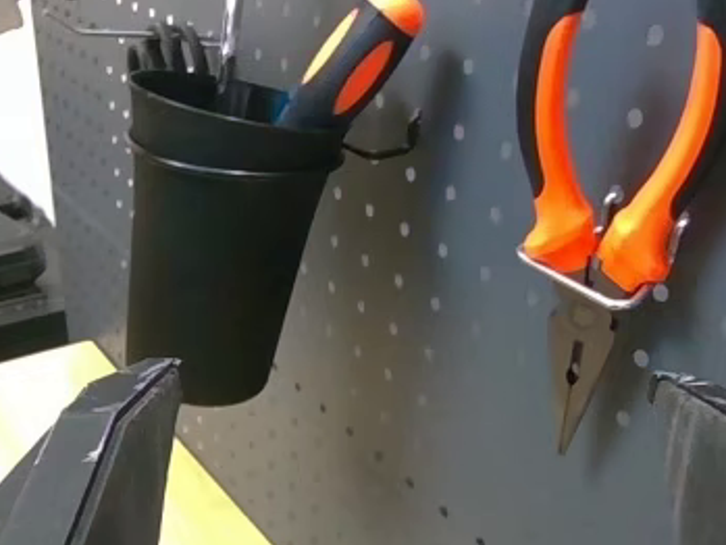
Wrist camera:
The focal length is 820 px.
The spot at [454, 394] vs the black cup at [221, 248], which is nearer the lens?
black cup at [221, 248]
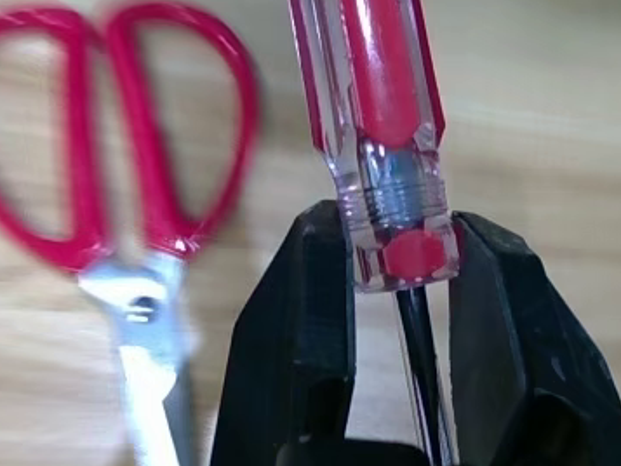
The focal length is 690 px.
The red-handled scissors at [80, 150] vs the slim red-handled screwdriver at [353, 19], which is nearer the lens?
slim red-handled screwdriver
